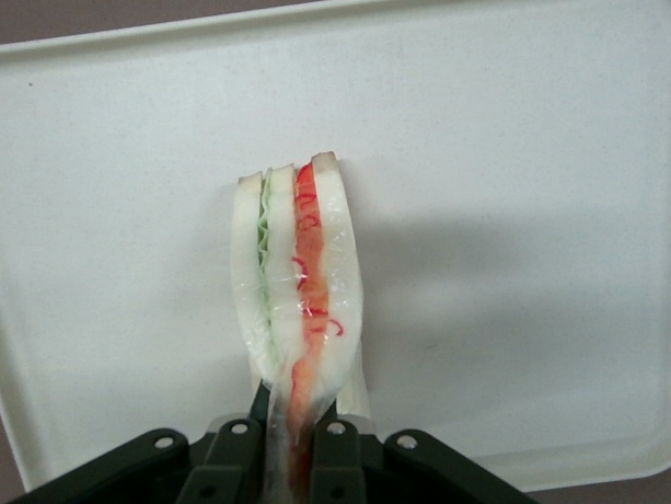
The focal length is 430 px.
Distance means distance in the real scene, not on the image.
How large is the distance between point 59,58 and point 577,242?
0.898 ft

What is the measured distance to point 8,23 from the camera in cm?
19.9

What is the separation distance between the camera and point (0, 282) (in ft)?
0.723

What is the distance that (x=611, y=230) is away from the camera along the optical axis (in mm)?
223

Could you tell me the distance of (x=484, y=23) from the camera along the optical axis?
0.203 meters

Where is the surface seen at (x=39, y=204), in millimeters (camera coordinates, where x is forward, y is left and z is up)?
(213, 150, 24)

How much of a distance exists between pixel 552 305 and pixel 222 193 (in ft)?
0.606

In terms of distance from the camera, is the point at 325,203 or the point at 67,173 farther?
the point at 67,173

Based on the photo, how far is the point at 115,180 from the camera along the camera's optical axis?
212 mm

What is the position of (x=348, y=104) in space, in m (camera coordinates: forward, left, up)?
(0.208, -0.006, 0.072)

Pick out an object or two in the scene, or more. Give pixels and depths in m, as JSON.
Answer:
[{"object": "tray", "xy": [505, 210], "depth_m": 0.220}]

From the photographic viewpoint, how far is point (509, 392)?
239 millimetres

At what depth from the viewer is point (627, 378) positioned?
0.239 metres

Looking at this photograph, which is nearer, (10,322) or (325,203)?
(325,203)

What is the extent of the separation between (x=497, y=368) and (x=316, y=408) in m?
0.140

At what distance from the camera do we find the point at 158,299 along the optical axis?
225 mm

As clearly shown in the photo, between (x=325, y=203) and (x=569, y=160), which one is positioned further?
(x=569, y=160)

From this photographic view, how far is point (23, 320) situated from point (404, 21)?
0.816 ft
